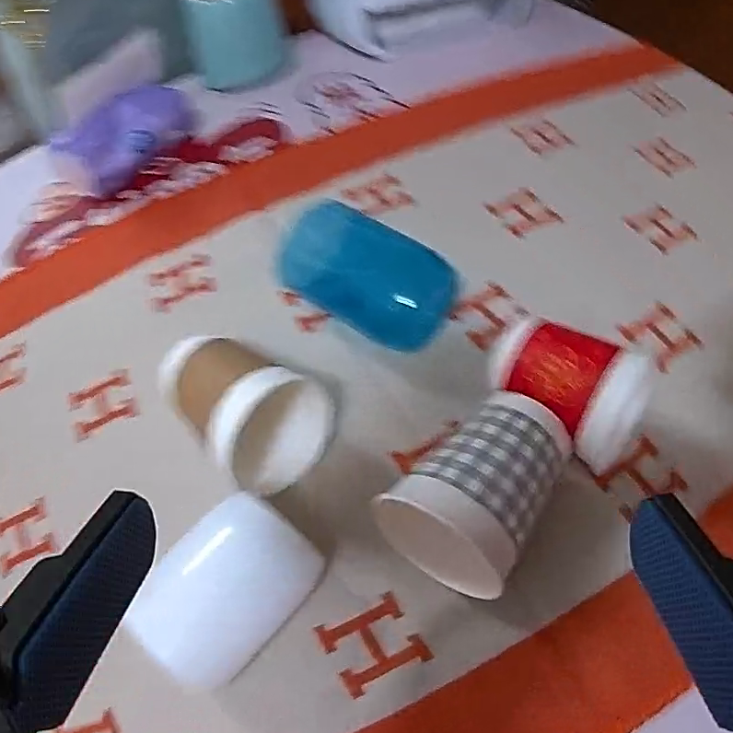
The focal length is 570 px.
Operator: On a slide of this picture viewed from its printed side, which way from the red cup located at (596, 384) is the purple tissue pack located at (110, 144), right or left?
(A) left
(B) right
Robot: A
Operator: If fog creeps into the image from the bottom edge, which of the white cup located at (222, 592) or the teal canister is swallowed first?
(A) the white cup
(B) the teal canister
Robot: A
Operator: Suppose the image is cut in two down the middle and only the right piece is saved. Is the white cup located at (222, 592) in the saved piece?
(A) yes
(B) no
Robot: B
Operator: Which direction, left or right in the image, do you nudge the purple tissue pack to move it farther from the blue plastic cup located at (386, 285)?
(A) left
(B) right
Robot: A
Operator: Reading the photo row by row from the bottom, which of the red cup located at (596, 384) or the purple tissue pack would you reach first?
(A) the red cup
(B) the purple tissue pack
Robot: A
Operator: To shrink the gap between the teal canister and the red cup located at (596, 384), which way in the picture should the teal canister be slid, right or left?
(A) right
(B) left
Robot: A
